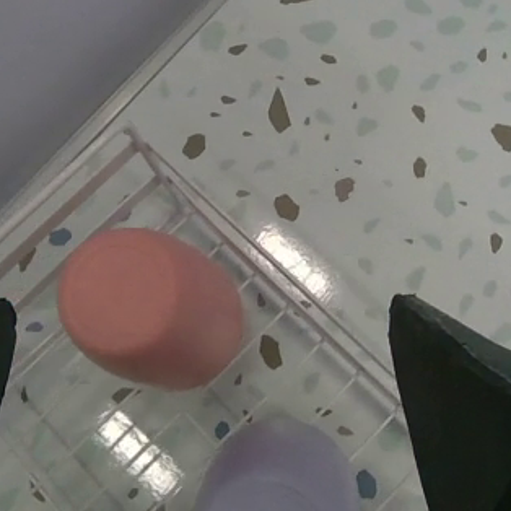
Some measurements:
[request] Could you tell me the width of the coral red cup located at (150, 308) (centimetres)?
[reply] 6.1 centimetres.
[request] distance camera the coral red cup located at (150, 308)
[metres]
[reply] 0.249 metres.
